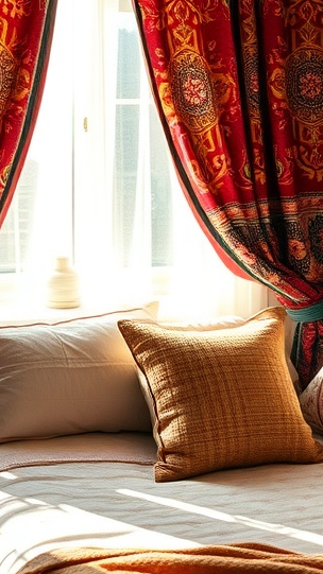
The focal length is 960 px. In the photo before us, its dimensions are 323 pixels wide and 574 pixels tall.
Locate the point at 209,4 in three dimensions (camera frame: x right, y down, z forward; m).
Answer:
(0.16, -0.93, 3.08)

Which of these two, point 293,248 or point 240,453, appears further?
point 293,248

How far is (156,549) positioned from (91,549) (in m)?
0.13

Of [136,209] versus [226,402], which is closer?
[226,402]

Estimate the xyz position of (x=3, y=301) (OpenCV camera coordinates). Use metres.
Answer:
(-0.53, 0.05, 3.19)

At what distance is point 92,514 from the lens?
2.26 m

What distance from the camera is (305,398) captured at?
301 centimetres

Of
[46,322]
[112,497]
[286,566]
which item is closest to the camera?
[286,566]

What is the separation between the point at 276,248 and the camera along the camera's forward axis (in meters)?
3.24

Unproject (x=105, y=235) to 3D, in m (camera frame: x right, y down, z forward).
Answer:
(-0.19, -0.18, 3.24)

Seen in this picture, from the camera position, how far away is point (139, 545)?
6.68 feet

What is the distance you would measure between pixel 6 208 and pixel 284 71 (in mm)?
1041

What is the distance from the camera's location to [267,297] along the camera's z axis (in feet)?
11.2

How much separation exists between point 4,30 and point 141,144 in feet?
2.08

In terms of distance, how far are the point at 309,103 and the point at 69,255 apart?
0.97 meters

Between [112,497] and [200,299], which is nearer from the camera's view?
[112,497]

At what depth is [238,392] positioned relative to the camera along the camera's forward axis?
8.65 feet

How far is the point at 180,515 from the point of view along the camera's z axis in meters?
2.27

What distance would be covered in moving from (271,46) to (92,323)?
1.10 m

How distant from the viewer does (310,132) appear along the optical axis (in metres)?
3.26

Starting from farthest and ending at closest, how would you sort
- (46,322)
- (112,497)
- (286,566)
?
(46,322) → (112,497) → (286,566)

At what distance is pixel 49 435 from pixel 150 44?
1.27 m

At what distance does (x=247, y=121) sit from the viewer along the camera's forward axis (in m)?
3.18
